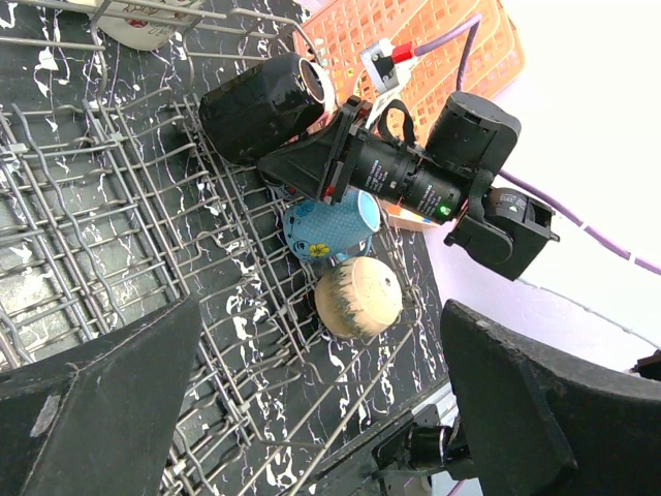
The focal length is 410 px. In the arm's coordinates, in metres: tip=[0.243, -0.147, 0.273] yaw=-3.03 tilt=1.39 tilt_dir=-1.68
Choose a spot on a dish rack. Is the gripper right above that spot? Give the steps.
Dish rack: at (125, 216)
Going straight down, the gripper lands at: (55, 362)
Gap right in the image ≈ 0.025 m
Gap up in the image ≈ 0.134 m
Image right, in the arm's axes = (cos(yaw), sin(yaw)) = (cos(-3.03), sin(-3.03)) = (-0.994, -0.111)
Image up, in the arm's axes = (-sin(yaw), cos(yaw)) = (0.111, -0.994)
Move = gap right × image right + gap up × image up = 0.025 × (-0.994, -0.111) + 0.134 × (0.111, -0.994) = (-0.010, -0.136) m
Target = tip + move = (0.243, -0.147) + (-0.010, -0.136) = (0.233, -0.283) m
Length of the move = √((-0.010)² + (-0.136)²) = 0.136 m
Lined up (within 0.02 m)? 0.136 ≥ 0.02, so no
